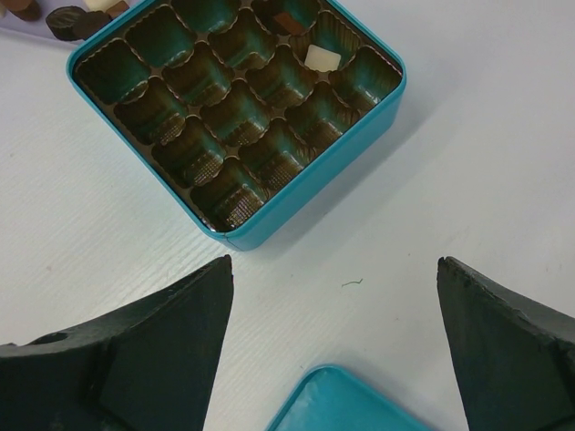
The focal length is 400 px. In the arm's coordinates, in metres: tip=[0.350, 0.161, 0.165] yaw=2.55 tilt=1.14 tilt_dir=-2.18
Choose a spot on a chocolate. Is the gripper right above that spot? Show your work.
Chocolate: at (62, 18)
Where the gripper would land: (328, 292)
Gap right in the image ≈ -0.225 m
Gap up in the image ≈ 0.224 m
Image right, in the arm's axes = (cos(yaw), sin(yaw)) = (cos(2.55), sin(2.55)) = (-0.830, 0.558)
Image up, in the arm's axes = (-sin(yaw), cos(yaw)) = (-0.558, -0.830)
Move = gap right × image right + gap up × image up = -0.225 × (-0.830, 0.558) + 0.224 × (-0.558, -0.830) = (0.062, -0.311) m
Goal = tip + move = (0.350, 0.161) + (0.062, -0.311) = (0.412, -0.150) m
Distance to move = √(0.062² + (-0.311)²) = 0.317 m
Lined up (within 0.02 m)? 0.317 ≥ 0.02, so no
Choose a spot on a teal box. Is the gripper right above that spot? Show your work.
Teal box: at (244, 125)
Where the gripper would land: (328, 292)
Gap right in the image ≈ -0.070 m
Gap up in the image ≈ 0.134 m
Image right, in the arm's axes = (cos(yaw), sin(yaw)) = (cos(2.55), sin(2.55)) = (-0.830, 0.558)
Image up, in the arm's axes = (-sin(yaw), cos(yaw)) = (-0.558, -0.830)
Move = gap right × image right + gap up × image up = -0.070 × (-0.830, 0.558) + 0.134 × (-0.558, -0.830) = (-0.017, -0.150) m
Goal = tip + move = (0.350, 0.161) + (-0.017, -0.150) = (0.333, 0.011) m
Distance to move = √((-0.017)² + (-0.150)²) = 0.151 m
Lined up (within 0.02 m)? 0.151 ≥ 0.02, so no
